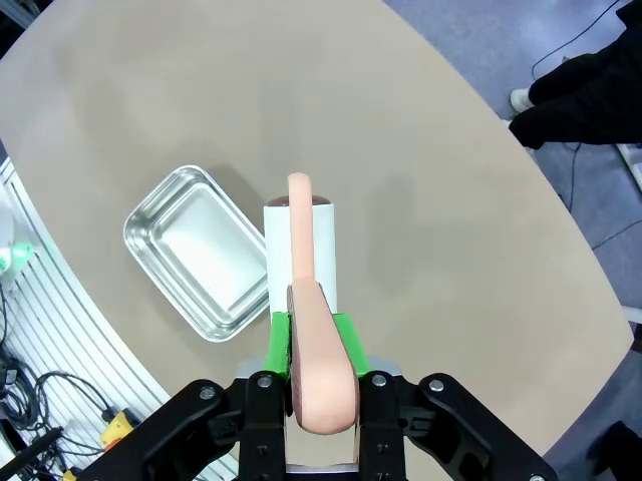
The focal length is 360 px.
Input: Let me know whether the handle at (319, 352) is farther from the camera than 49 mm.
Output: Yes.
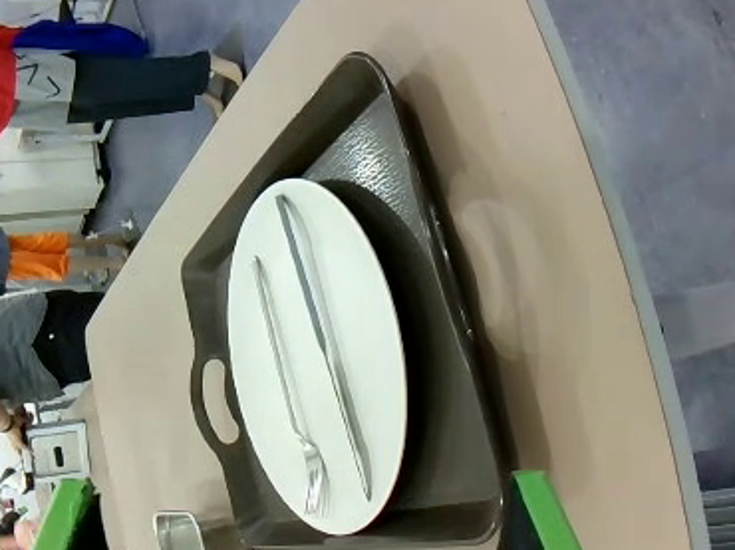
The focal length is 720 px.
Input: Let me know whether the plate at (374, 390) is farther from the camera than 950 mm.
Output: No.
